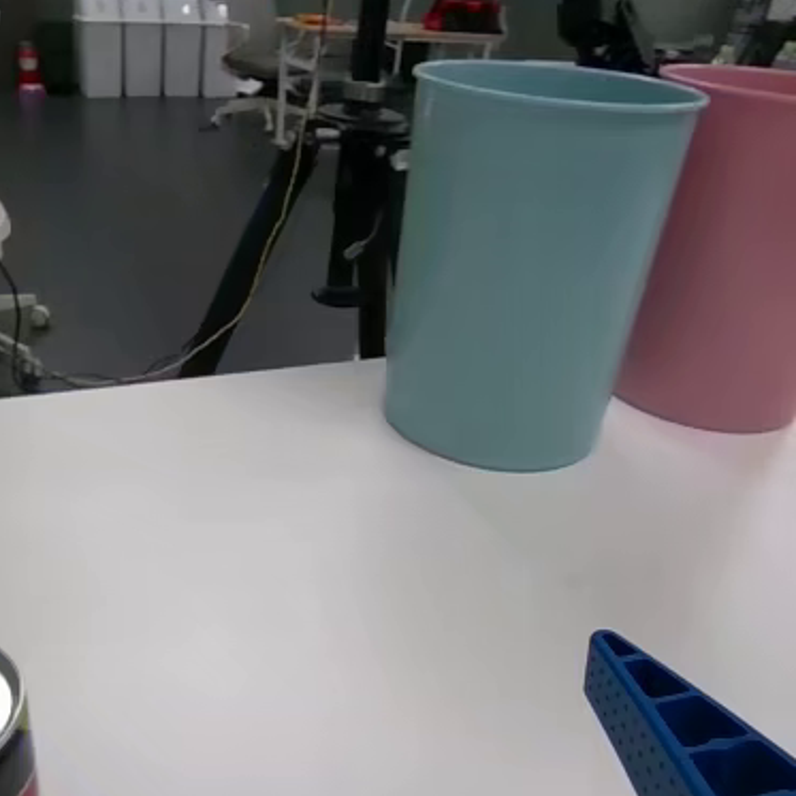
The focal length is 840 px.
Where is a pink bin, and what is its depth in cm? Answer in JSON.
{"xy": [715, 325], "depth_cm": 55.2}
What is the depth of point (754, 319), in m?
0.541
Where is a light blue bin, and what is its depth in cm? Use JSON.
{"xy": [530, 235], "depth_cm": 44.6}
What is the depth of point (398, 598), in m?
0.414
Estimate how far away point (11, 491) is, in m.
0.474
